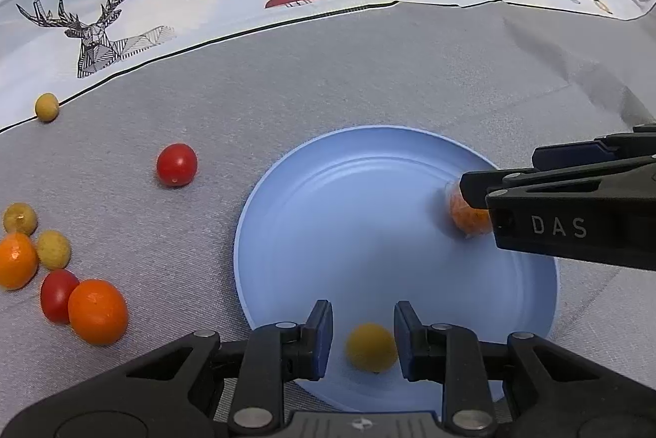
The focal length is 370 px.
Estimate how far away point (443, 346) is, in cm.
10.2
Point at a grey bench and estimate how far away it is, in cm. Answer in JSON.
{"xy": [425, 74], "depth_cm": 34.9}
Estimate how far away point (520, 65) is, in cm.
39.4
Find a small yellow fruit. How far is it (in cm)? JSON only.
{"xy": [371, 347], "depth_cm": 17.7}
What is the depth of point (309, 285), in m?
0.21
